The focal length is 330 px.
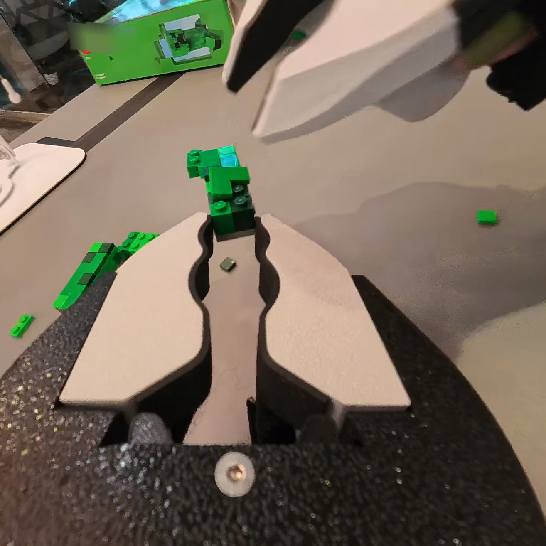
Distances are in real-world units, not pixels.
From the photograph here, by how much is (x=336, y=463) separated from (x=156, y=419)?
1.21 inches

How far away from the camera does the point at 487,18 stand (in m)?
0.073

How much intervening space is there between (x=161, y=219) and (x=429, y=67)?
217 mm

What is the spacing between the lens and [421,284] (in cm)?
18.4

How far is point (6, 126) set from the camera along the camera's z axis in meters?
2.485

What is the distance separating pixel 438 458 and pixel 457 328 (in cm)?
12.0

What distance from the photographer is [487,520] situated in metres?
0.056

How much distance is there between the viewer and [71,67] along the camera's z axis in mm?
2461

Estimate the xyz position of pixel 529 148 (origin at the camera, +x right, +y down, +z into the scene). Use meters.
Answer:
(0.157, -0.080, 0.225)

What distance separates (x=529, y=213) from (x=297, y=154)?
0.153 meters

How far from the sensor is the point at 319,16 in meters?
0.114

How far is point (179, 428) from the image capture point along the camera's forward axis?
161 mm

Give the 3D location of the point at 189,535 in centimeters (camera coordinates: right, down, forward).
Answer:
(-1.1, 3.4, 4.6)

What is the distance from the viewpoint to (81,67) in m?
2.550

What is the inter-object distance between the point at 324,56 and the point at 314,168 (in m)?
0.177

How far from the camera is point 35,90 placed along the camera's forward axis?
280.8 centimetres

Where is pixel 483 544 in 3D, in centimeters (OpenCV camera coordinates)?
(2.6, 3.4, 5.1)

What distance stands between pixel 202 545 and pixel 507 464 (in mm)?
50
